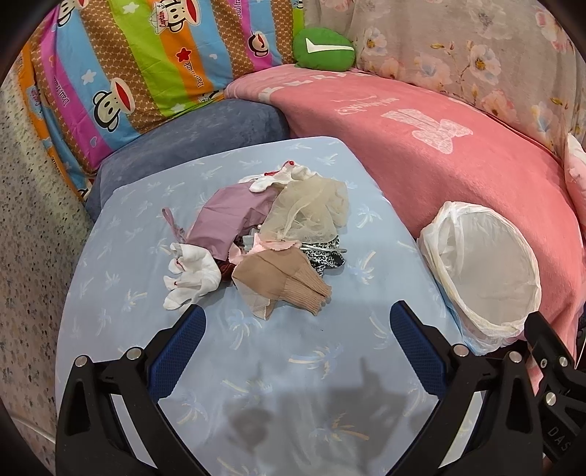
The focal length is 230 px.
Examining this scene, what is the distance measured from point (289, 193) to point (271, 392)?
0.745ft

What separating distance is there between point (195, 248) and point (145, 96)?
2.855ft

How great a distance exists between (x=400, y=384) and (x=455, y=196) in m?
0.379

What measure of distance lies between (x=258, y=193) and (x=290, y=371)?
0.214 m

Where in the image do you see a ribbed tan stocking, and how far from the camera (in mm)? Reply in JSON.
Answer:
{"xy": [282, 280], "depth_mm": 236}

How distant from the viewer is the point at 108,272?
30.3 cm

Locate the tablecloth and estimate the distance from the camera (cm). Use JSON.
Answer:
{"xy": [278, 369], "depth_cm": 21.1}

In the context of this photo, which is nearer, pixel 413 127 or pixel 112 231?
pixel 112 231

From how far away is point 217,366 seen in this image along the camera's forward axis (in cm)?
21.3

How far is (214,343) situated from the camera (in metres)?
0.231

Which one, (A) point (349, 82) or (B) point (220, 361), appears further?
(A) point (349, 82)

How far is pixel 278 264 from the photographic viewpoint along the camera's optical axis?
0.772ft

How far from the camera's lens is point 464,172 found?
1.150ft

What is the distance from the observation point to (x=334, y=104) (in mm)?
561

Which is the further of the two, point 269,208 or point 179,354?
point 269,208

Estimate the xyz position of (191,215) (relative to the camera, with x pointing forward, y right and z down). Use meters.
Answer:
(0.370, -0.190, -0.042)

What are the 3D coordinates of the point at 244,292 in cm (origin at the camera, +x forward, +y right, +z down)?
(23.8, -5.9, 5.9)

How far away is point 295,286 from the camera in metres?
0.241

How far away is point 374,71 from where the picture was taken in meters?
0.924
